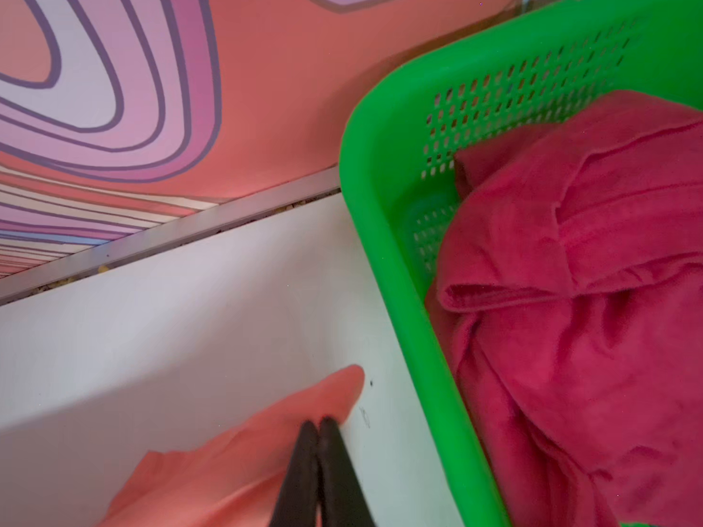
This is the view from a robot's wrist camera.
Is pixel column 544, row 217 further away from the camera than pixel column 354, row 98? No
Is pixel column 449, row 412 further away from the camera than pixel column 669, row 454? No
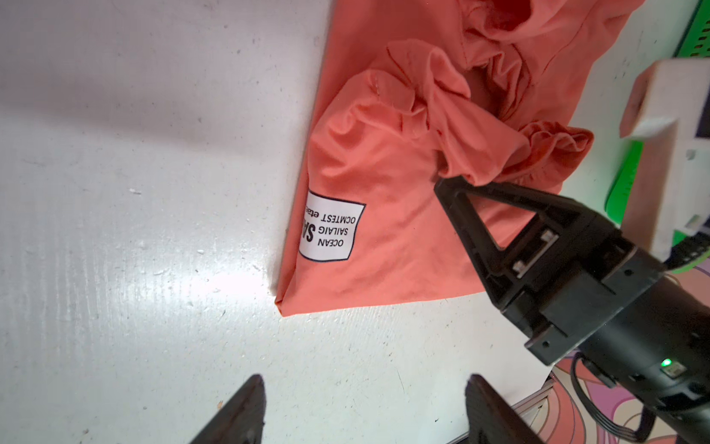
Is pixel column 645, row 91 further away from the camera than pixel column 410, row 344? No
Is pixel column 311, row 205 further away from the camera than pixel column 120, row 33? Yes
